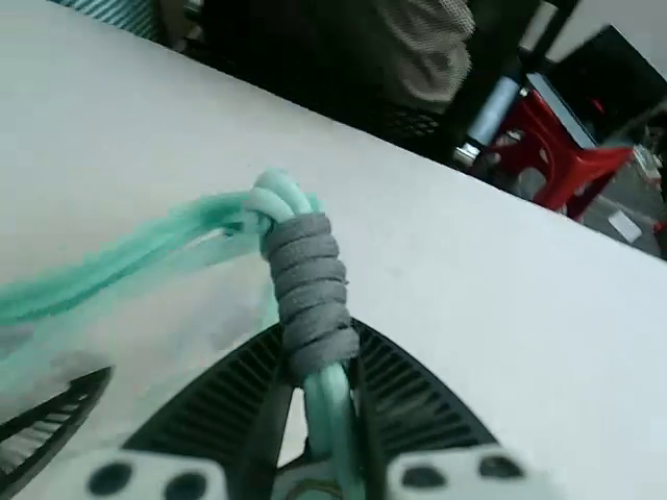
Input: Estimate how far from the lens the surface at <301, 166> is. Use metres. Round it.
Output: Approximately 0.44 m.
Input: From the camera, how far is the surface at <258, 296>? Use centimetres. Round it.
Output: That's 36 cm.
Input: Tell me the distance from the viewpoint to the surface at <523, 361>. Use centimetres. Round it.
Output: Somewhere near 39 cm.
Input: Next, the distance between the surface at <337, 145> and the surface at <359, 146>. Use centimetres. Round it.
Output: roughly 2 cm
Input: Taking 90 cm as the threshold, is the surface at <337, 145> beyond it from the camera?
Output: No
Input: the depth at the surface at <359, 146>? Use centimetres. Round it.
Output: The camera is 47 cm from the surface at <359, 146>.
